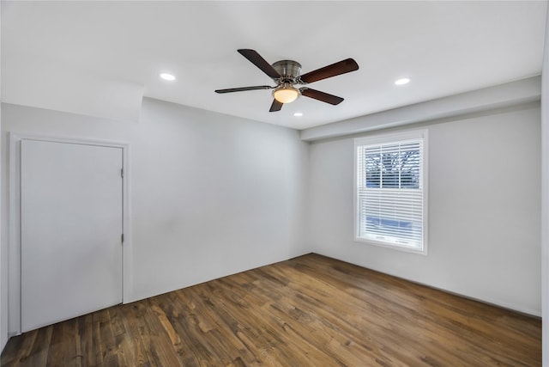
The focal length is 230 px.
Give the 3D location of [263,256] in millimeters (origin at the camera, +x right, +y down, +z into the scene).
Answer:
(-187, 1271, 4086)

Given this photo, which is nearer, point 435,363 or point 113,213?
point 435,363

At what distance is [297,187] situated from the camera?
4.64m

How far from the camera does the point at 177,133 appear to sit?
10.3ft

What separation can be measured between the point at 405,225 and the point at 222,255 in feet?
9.18

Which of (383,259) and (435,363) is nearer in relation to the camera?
(435,363)

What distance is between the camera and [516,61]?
2045mm

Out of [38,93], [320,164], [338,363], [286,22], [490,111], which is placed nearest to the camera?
[286,22]

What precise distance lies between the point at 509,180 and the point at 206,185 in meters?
3.73

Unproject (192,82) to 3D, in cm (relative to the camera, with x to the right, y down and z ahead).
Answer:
(-86, -106, 247)

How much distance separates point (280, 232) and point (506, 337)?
3.02 meters

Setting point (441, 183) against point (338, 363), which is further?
point (441, 183)

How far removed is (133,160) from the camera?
9.24 feet

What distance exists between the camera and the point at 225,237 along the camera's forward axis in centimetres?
361

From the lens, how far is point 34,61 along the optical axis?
2010 millimetres

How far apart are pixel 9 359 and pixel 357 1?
3.67 metres

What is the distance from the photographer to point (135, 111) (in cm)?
281

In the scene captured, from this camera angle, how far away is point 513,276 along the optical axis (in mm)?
2635

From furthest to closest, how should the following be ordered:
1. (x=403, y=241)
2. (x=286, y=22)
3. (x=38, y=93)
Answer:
(x=403, y=241), (x=38, y=93), (x=286, y=22)

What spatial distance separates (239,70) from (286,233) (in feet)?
10.0

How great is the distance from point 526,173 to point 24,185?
16.8ft

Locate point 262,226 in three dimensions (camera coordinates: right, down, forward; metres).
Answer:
(-0.20, 0.74, 4.07)

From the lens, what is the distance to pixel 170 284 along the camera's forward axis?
310cm
